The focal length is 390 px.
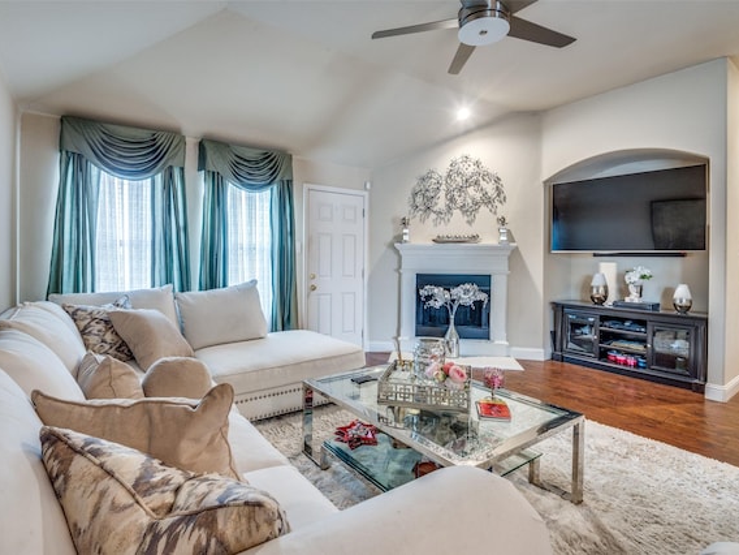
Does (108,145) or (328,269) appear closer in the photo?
(108,145)

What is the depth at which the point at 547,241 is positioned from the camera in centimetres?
465

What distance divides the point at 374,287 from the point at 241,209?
6.37 ft

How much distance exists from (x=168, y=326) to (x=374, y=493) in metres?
1.71

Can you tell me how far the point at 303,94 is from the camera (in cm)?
365

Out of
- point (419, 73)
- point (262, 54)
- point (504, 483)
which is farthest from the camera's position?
point (419, 73)

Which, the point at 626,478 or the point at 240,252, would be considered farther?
the point at 240,252

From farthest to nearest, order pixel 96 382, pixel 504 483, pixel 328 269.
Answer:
pixel 328 269 → pixel 96 382 → pixel 504 483

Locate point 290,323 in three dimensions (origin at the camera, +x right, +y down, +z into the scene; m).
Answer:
(-0.89, 0.52, 4.40)

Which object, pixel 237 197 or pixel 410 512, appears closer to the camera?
pixel 410 512

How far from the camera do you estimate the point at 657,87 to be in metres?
3.73

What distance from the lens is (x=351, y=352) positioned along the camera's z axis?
308 centimetres

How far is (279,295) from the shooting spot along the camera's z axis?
14.1 ft

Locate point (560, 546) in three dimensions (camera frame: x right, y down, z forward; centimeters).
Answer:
(77, 109, 161)

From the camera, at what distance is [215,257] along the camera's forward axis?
387cm

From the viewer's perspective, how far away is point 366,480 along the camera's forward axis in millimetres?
1779

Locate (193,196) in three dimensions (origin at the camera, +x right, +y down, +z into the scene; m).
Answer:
(-1.74, -0.80, 3.84)

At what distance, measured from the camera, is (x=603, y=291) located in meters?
4.37

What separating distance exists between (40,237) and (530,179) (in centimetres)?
487

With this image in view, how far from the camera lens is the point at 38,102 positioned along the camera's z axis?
2.97 m

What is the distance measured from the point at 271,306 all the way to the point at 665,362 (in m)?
3.95

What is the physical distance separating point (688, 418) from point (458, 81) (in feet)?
11.3

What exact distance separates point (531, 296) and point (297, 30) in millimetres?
3652
